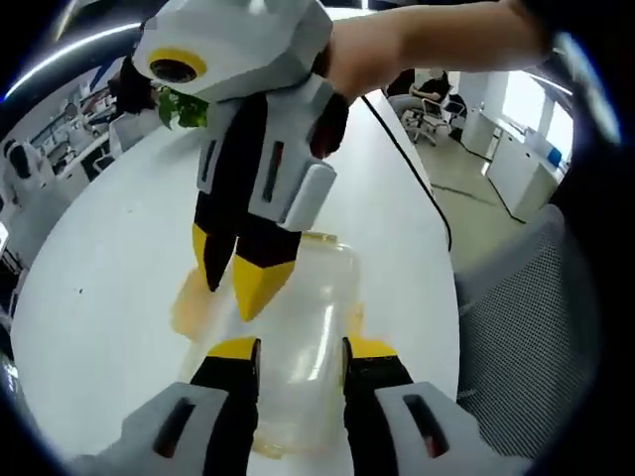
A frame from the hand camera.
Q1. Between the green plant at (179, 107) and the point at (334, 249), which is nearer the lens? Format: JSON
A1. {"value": "point at (334, 249)"}

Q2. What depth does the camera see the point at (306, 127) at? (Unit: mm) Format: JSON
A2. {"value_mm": 76}

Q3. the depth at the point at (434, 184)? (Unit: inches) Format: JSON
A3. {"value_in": 70.1}

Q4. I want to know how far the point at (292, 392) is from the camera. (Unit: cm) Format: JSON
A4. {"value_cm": 16.1}

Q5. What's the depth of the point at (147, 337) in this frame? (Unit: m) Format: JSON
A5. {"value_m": 0.181}

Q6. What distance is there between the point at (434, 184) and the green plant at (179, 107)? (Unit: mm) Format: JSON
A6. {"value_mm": 2107}

